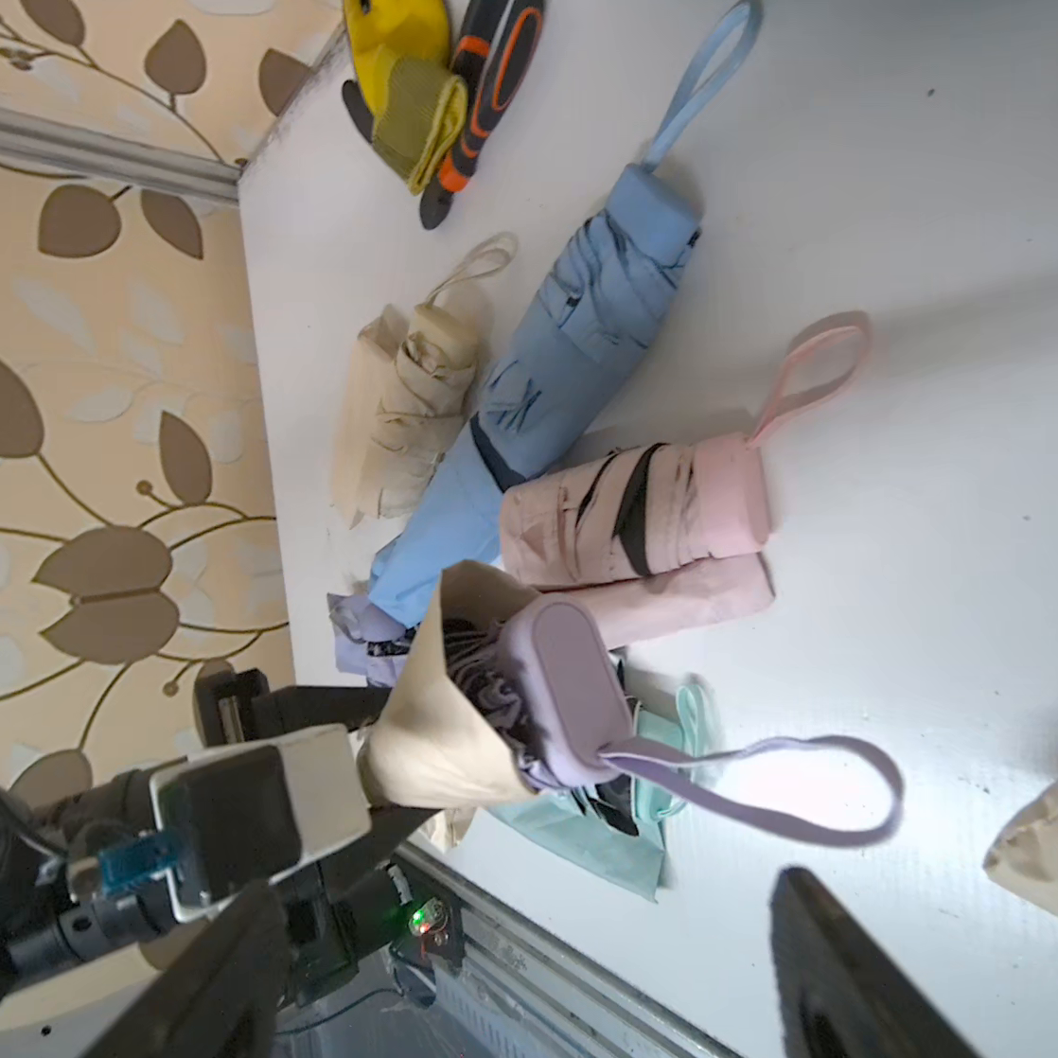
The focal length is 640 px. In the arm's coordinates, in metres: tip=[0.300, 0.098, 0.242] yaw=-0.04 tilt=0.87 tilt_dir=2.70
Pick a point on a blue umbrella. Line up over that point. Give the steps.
Blue umbrella: pixel (606, 293)
Where the gripper would land: (959, 627)
Offset right in the image ≈ -0.160 m
Offset up in the image ≈ 0.138 m
Image right, in the arm's axes = (cos(yaw), sin(yaw)) = (cos(-0.04), sin(-0.04)) = (0.999, -0.040)
Image up, in the arm's axes = (-sin(yaw), cos(yaw)) = (0.040, 0.999)
Move = offset right · image right + offset up · image up = -0.160 · (0.999, -0.040) + 0.138 · (0.040, 0.999) = (-0.154, 0.144) m
Goal = tip + move = (0.300, 0.098) + (-0.154, 0.144) = (0.146, 0.242) m
Length of the move = √((-0.154)² + 0.144²) = 0.211 m
Lined up already (within 0.02 m)? 0.211 ≥ 0.02, so no
